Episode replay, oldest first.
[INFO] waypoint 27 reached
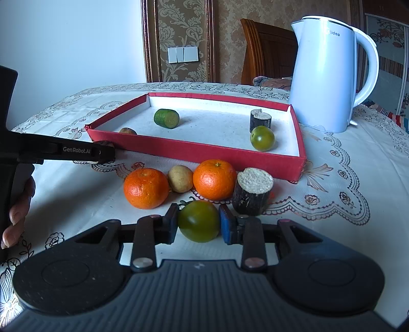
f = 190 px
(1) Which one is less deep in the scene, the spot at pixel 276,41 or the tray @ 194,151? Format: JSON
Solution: {"result": "tray @ 194,151"}
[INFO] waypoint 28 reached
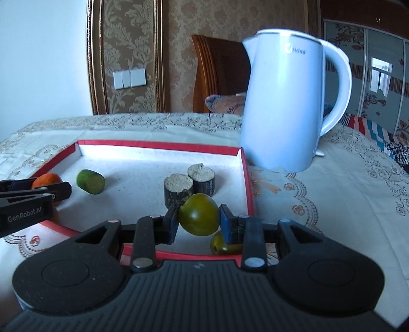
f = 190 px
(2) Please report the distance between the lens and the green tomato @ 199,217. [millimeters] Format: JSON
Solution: {"result_mm": 125}
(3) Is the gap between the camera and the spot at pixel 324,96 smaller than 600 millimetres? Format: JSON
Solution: {"result": true}
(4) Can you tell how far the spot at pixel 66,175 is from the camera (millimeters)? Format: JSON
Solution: {"result_mm": 282}
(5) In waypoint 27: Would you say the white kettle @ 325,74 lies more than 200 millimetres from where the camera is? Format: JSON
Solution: {"result": true}
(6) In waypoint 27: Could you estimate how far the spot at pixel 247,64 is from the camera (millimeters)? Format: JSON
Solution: {"result_mm": 1115}
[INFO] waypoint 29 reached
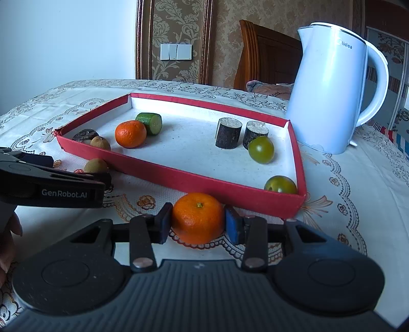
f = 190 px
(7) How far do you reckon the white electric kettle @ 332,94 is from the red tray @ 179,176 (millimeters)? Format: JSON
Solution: {"result_mm": 288}
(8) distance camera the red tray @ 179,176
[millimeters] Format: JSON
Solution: {"result_mm": 175}
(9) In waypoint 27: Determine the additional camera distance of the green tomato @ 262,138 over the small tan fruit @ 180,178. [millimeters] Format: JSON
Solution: {"result_mm": 51}
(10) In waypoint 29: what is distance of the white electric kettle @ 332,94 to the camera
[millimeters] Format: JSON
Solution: {"result_mm": 252}
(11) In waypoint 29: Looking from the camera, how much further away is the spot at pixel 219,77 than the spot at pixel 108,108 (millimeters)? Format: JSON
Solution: {"result_mm": 825}
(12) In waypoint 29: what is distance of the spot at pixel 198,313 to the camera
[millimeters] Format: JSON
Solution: {"result_mm": 36}
